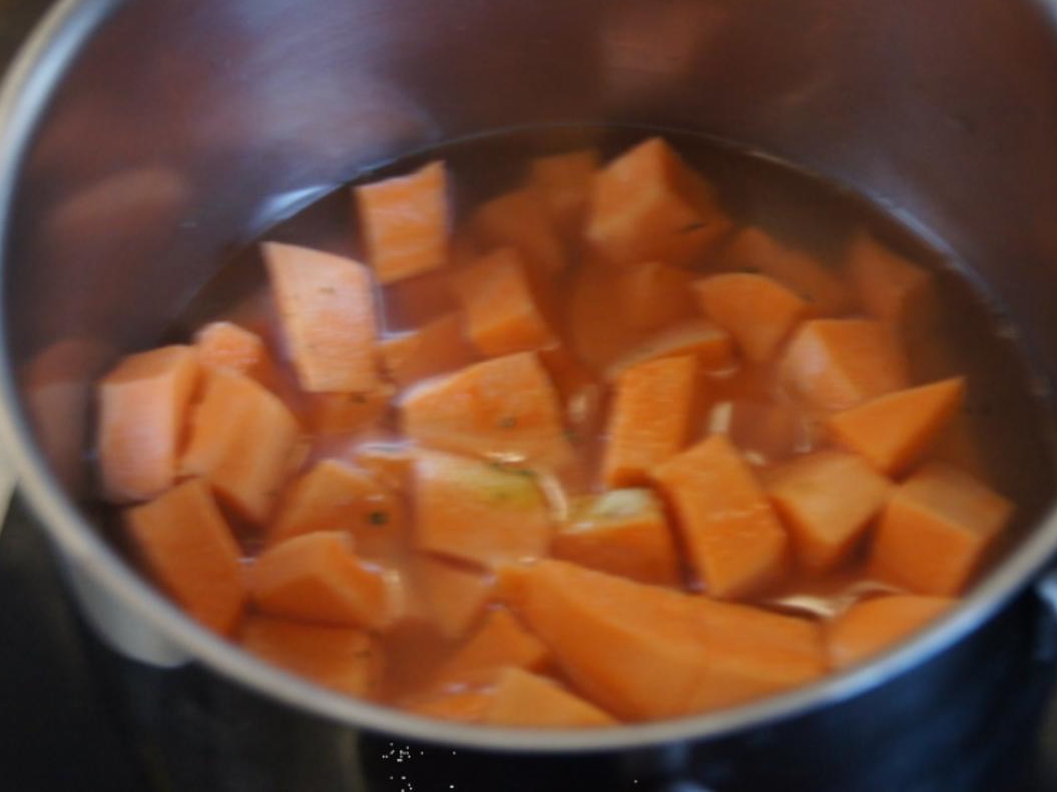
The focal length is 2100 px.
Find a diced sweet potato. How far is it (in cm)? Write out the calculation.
Location: (662, 642)
Edges: (520, 611), (819, 676)
Apparent size = √((819 − 520)² + (676 − 611)²) = 306 px
Real size ≈ 5.5 cm
Depth = focal length × real size / apparent size = 2100 × 5.5 / 306 = 37.7 cm
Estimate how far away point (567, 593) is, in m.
0.389
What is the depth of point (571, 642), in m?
0.386
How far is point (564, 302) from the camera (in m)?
0.467
